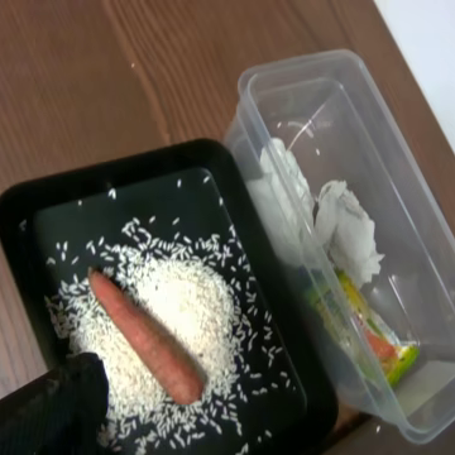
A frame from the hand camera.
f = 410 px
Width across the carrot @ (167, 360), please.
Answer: Approx. 1.0 inches.
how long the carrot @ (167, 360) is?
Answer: Approx. 5.1 inches.
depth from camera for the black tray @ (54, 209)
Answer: Approx. 13.0 inches.
